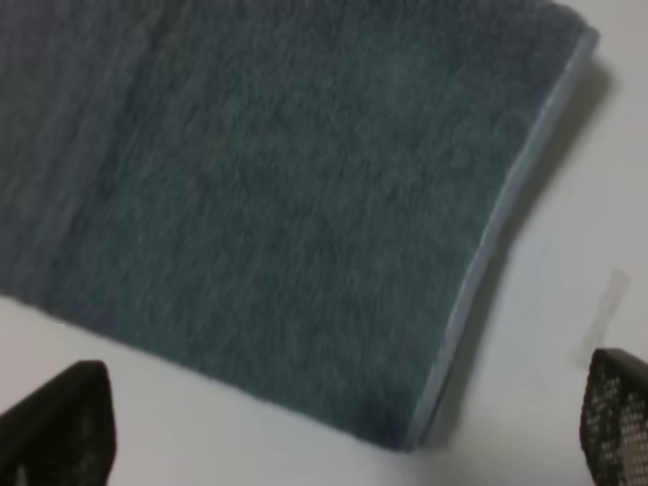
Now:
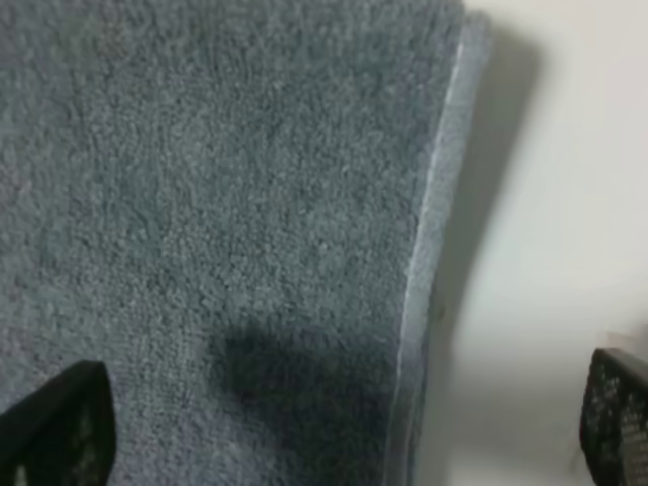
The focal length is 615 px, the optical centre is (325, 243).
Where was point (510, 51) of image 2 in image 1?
[590, 74]
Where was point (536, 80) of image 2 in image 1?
[601, 94]
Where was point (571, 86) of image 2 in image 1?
[619, 103]
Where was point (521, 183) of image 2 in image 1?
[578, 153]
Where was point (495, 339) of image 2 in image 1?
[538, 250]
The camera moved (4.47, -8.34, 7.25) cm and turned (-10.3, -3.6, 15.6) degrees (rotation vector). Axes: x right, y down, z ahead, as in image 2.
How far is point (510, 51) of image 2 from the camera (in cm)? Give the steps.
Match in image 1: (590, 74)
Lens distortion: small
Without the rotation = (590, 74) rotated by (10.3, 3.6, -15.6) degrees = (583, -139)
Parallax in y = -139 − 51 = -190 px
Pixels from centre = -139 − 243 = -382 px
Depth = (focal length × move down − pixels from centre × move ahead) ÷ parallax = (615 × (-8.34) − (-382) × 7.25) ÷ (-190) = (-5129.1 − (-2769.5)) ÷ (-190) = -2359.6 ÷ (-190) = 12.4 cm
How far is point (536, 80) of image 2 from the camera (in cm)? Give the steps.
Match in image 1: (601, 94)
Lens distortion: small
Without the rotation = (601, 94) rotated by (10.3, 3.6, -15.6) degrees = (599, -119)
Parallax in y = -119 − 80 = -199 px
Pixels from centre = -119 − 243 = -362 px
Depth = (focal length × move down − pixels from centre × move ahead) ÷ parallax = (615 × (-8.34) − (-362) × 7.25) ÷ (-199) = (-5129.1 − (-2624.5)) ÷ (-199) = -2504.6 ÷ (-199) = 12.6 cm
